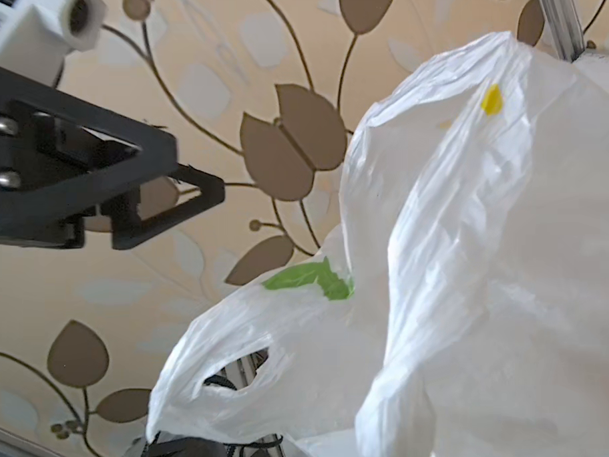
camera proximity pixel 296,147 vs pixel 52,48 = pixel 52,48
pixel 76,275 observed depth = 65.6 cm
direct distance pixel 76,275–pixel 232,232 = 19.9 cm
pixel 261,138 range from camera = 65.7 cm
